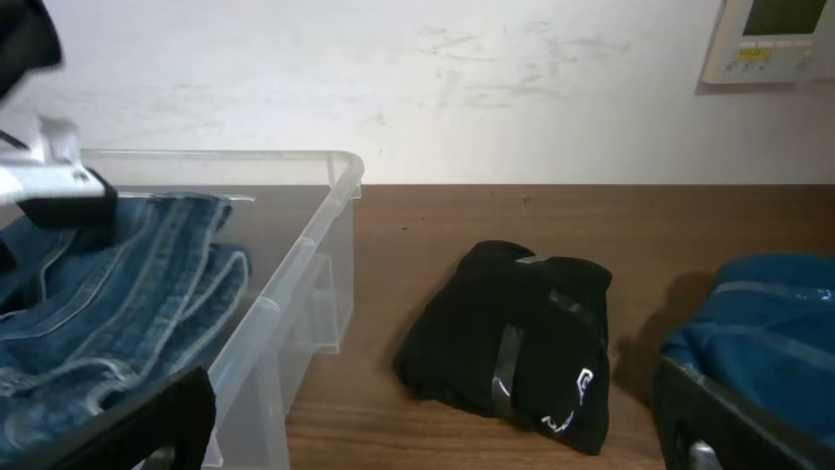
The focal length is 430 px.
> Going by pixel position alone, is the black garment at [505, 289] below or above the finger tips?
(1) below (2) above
(2) above
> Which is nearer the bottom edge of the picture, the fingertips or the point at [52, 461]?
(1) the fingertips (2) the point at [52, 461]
(2) the point at [52, 461]
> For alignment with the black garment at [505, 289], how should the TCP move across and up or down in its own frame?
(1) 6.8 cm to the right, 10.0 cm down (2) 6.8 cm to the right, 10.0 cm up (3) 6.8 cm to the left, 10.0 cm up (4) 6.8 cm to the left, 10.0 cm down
(1) 6.8 cm to the right, 10.0 cm down
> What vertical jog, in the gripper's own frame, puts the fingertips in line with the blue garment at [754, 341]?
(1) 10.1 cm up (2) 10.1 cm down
(2) 10.1 cm down
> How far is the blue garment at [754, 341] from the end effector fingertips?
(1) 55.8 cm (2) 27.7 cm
(2) 27.7 cm
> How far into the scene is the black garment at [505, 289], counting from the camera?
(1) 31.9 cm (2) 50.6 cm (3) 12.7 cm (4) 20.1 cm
(1) 31.9 cm
